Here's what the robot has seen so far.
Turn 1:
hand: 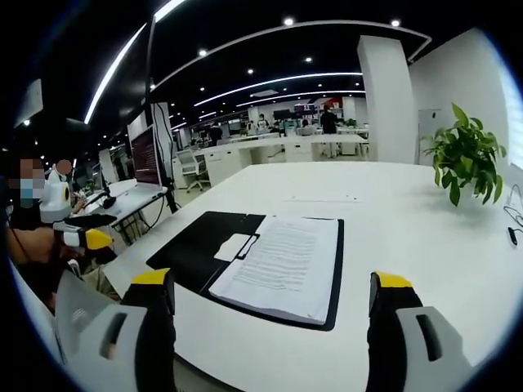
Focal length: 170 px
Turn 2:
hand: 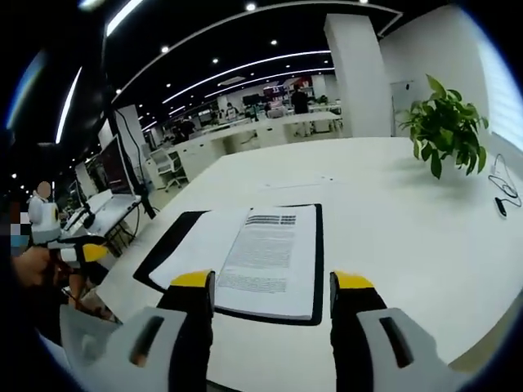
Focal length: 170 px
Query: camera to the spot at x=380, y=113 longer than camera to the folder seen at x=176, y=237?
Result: Yes.
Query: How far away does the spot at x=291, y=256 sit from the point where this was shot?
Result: Around 319 mm.
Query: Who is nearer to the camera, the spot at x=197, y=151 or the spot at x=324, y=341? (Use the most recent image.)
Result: The spot at x=324, y=341 is closest.
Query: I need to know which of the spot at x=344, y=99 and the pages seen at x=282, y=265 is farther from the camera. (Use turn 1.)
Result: I'd go with the spot at x=344, y=99.
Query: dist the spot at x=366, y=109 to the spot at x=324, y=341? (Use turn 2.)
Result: Approximately 2898 mm.
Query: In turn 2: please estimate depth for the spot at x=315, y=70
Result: Maybe 5018 mm.
